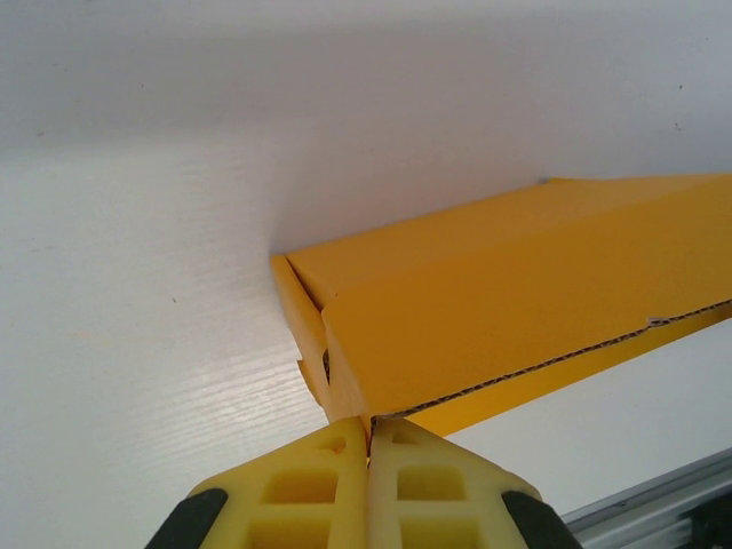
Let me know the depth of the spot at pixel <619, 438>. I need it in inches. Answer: 11.7
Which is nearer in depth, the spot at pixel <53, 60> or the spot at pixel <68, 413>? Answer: spot at pixel <53, 60>
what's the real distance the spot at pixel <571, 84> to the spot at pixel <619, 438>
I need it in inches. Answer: 9.0
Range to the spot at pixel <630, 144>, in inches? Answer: 9.8
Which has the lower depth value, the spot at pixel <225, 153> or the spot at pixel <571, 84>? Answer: spot at pixel <225, 153>
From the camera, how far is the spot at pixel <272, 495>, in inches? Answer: 2.7
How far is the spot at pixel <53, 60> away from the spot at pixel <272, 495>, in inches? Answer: 7.1
